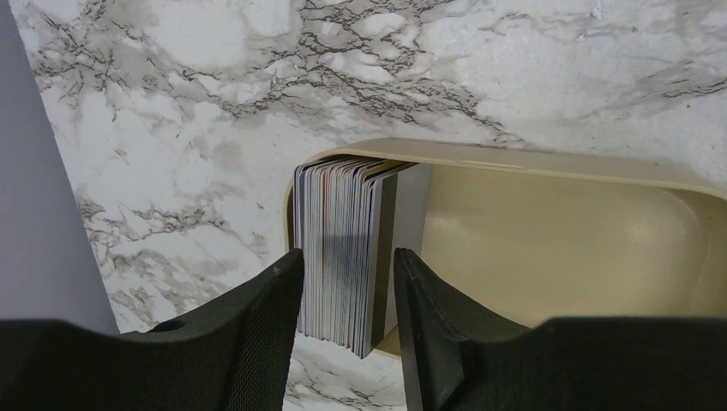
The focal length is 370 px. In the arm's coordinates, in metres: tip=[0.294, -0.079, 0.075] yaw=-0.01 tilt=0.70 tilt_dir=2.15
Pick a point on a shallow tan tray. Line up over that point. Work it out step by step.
Shallow tan tray: at (567, 235)
Going straight down, the gripper lands at: (351, 254)
Gap right in the picture ≈ 0.082 m
Gap up in the picture ≈ 0.000 m
Picture right, in the arm's axes = (cos(yaw), sin(yaw)) = (cos(-0.01), sin(-0.01)) = (1.000, -0.010)
Picture up, in the arm's axes = (-sin(yaw), cos(yaw)) = (0.010, 1.000)
Move = gap right · picture right + gap up · picture up = 0.082 · (1.000, -0.010) + 0.000 · (0.010, 1.000) = (0.082, -0.001) m
Target = tip + move = (0.294, -0.079) + (0.082, -0.001) = (0.376, -0.080) m
Distance to move = √(0.082² + (-0.001)²) = 0.082 m
Already lined up (within 0.02 m)? 0.082 ≥ 0.02, so no
